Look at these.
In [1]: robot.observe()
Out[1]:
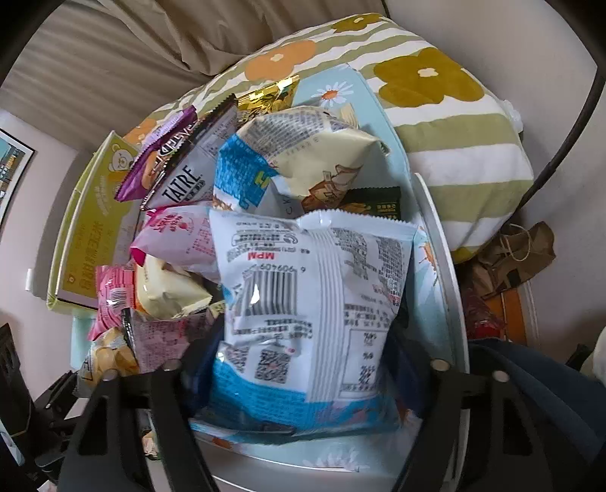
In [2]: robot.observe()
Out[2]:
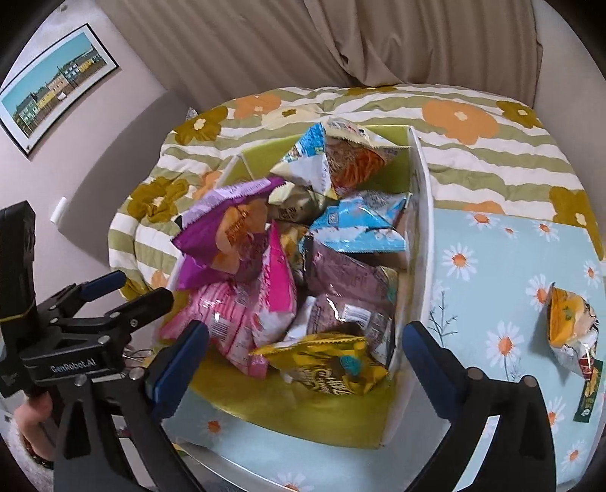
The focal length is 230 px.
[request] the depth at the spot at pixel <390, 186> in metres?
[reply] 0.291
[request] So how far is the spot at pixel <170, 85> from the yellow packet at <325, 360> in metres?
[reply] 1.748
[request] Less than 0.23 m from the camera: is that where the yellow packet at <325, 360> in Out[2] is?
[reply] yes
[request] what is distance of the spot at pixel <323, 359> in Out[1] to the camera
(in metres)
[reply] 0.076
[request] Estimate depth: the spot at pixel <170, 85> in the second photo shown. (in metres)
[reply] 1.028
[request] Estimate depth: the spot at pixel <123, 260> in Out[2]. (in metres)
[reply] 0.759
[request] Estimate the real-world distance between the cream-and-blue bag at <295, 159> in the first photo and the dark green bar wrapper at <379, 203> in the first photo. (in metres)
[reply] 0.071
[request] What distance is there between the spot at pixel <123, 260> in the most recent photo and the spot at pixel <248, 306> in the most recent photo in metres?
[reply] 0.886
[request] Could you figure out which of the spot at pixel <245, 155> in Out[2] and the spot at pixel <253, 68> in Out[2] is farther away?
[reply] spot at pixel <253, 68> in Out[2]
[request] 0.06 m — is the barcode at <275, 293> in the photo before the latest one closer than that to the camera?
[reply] no
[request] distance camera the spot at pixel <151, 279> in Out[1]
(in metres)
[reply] 0.170
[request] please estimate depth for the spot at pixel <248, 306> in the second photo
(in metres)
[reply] 0.216
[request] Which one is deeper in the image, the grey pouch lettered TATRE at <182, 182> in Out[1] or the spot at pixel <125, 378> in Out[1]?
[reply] grey pouch lettered TATRE at <182, 182> in Out[1]
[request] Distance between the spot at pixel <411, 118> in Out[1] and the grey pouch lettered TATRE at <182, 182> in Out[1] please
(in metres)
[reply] 0.451
